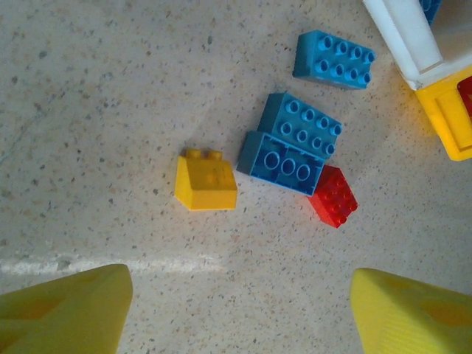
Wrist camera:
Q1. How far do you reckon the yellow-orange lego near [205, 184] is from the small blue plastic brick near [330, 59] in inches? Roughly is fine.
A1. 5 inches

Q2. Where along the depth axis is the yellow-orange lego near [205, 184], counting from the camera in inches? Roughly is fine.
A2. 7 inches

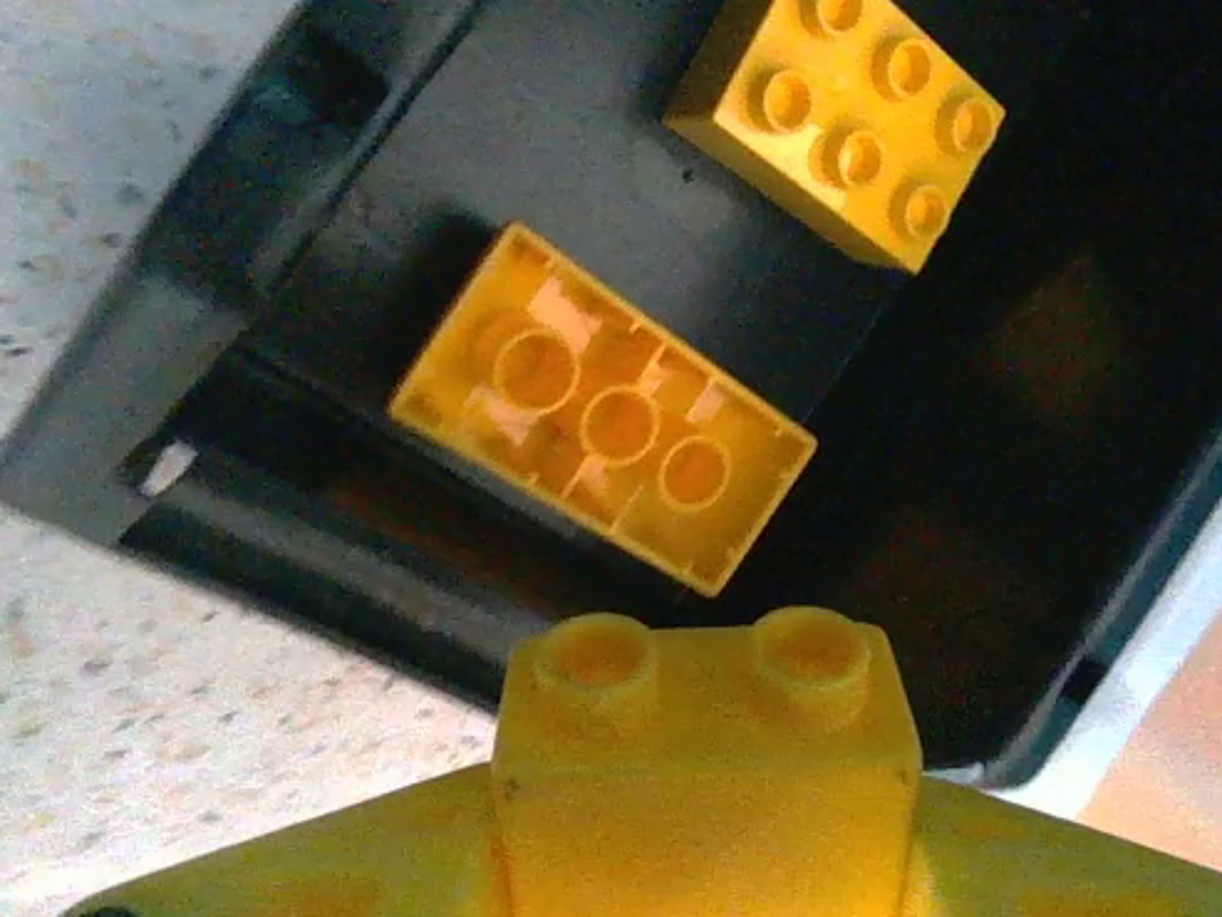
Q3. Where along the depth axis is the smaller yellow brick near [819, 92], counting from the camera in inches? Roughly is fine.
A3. 6 inches

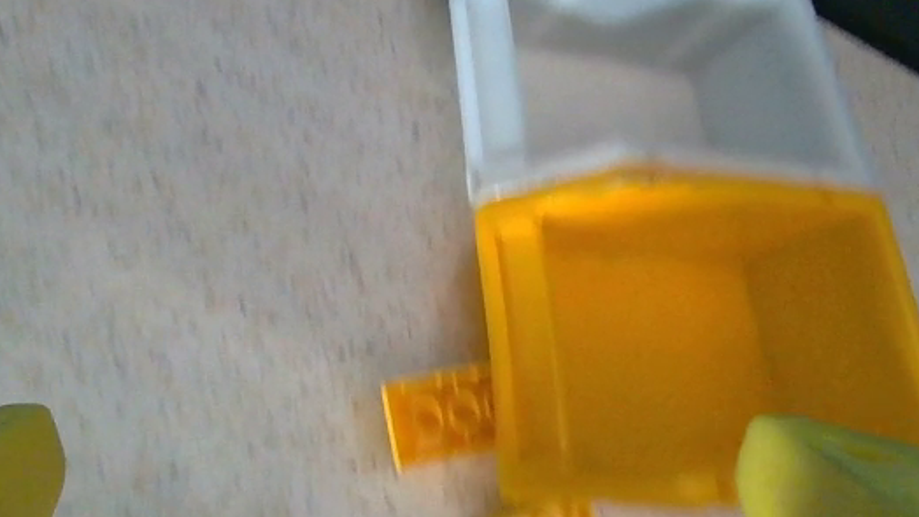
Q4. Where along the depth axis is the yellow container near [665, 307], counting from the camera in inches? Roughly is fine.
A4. 13 inches

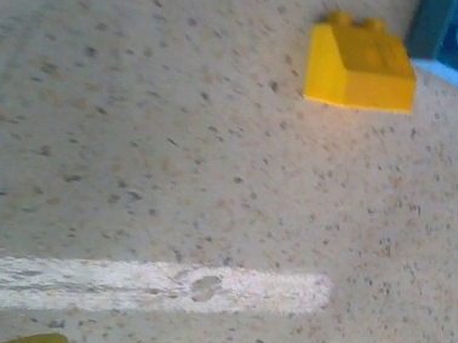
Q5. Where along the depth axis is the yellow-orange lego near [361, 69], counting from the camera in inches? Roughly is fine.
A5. 7 inches

